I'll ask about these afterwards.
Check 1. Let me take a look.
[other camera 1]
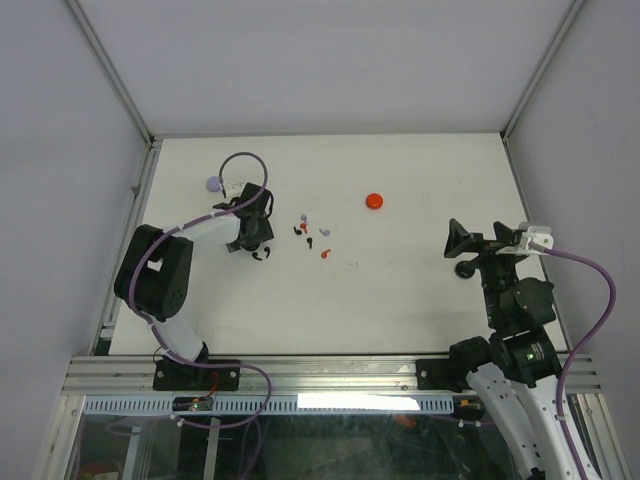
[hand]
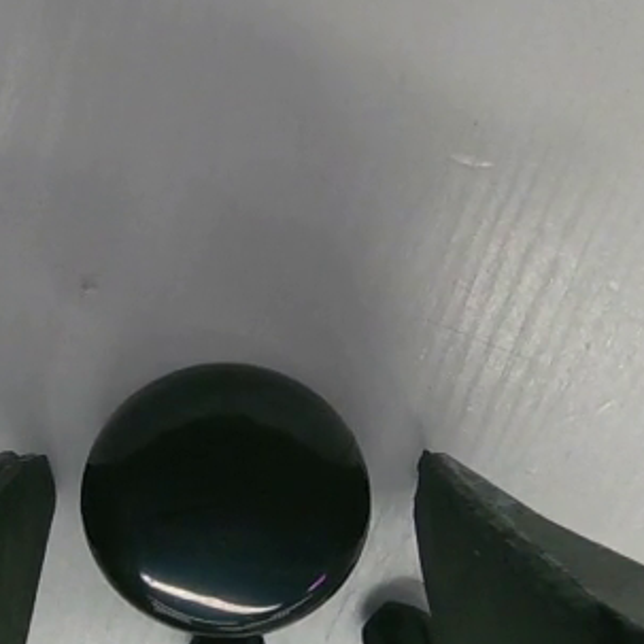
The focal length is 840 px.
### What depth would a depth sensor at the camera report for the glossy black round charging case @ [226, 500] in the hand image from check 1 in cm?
Approximately 13.5 centimeters.

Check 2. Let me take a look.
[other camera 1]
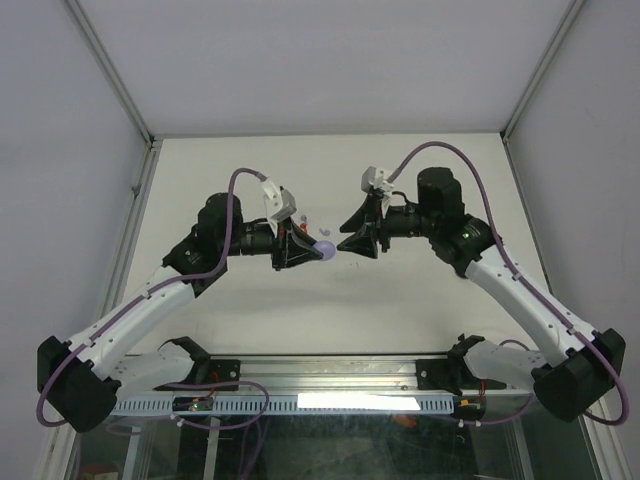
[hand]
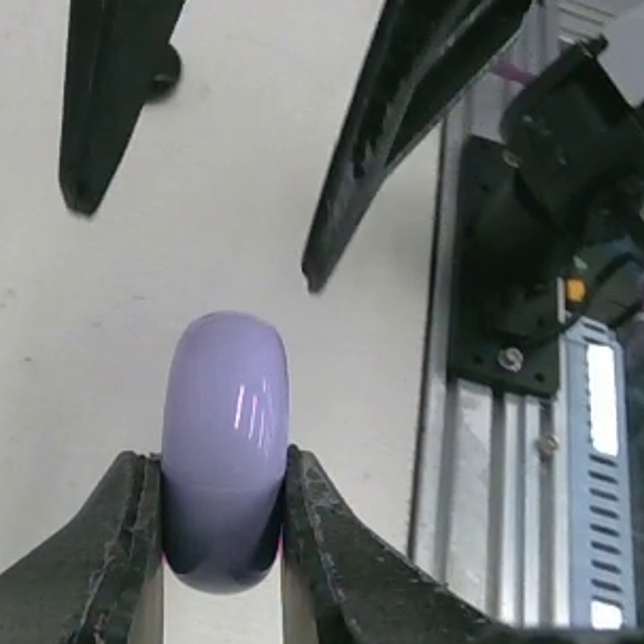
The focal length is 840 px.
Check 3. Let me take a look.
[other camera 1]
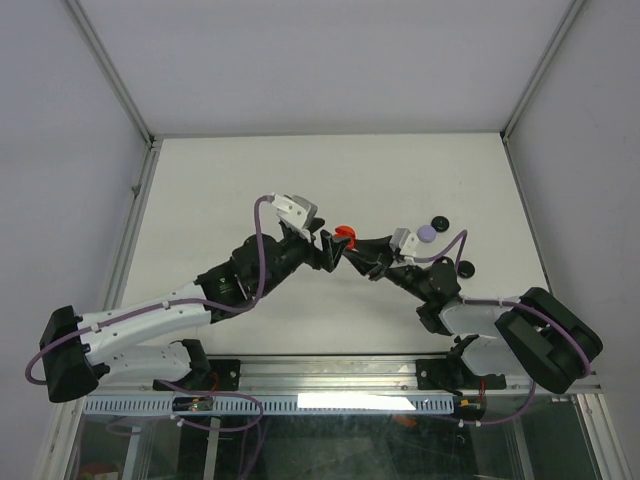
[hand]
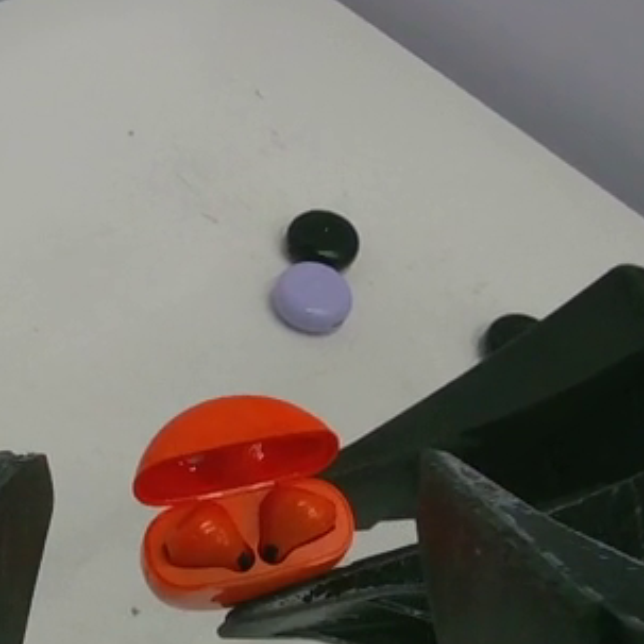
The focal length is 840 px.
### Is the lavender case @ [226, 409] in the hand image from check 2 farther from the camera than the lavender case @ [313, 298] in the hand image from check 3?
No.

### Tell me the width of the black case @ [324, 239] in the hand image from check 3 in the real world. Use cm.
Approximately 4.6 centimeters.

